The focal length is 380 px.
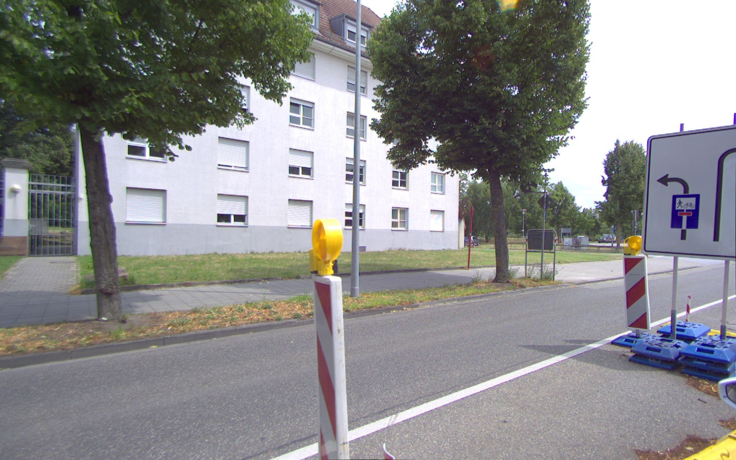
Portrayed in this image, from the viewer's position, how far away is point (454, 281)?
36.7 feet

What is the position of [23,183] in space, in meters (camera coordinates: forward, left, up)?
(14.26, 13.11, 1.80)

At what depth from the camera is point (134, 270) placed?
11.1 metres

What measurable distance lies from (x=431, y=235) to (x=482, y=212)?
37749mm

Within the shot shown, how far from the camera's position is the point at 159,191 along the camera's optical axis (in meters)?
17.0

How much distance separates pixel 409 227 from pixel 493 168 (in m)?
15.2

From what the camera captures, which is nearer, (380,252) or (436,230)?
(380,252)

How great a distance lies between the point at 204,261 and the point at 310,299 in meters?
8.02

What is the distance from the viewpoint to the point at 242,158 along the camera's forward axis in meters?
19.3

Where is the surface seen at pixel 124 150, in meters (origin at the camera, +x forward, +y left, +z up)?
(16.13, 10.56, 3.39)

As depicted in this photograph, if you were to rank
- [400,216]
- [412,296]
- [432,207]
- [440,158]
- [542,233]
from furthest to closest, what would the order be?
[432,207], [400,216], [542,233], [440,158], [412,296]

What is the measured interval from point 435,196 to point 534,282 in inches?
663

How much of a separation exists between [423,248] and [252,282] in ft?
52.0

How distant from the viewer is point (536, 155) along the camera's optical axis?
11.1 metres

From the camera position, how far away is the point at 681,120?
4.92 metres

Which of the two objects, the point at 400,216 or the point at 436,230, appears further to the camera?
the point at 436,230

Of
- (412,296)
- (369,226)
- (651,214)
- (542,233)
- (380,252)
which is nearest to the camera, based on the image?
(651,214)

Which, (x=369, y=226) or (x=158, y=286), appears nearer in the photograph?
(x=158, y=286)

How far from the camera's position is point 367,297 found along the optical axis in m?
8.40

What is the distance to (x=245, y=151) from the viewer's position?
1933 centimetres

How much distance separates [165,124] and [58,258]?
11.1m

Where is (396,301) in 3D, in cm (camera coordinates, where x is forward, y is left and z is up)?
(820, -57, -143)

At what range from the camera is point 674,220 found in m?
4.70
